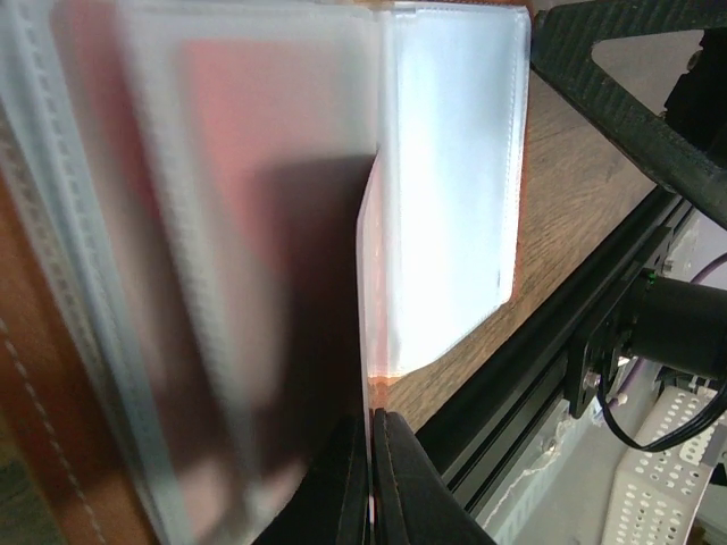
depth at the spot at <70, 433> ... 2.9 inches
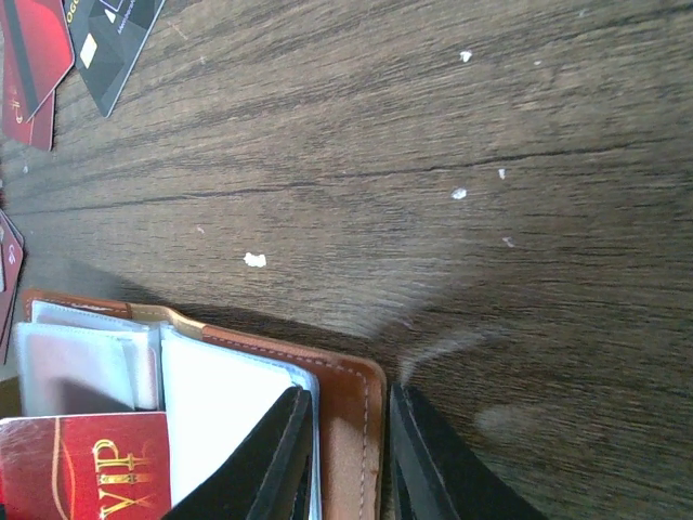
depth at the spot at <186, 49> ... 5.1 inches
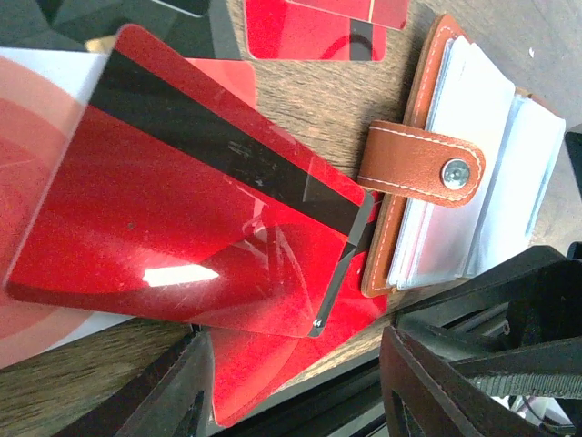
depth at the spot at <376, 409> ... 6.8 inches
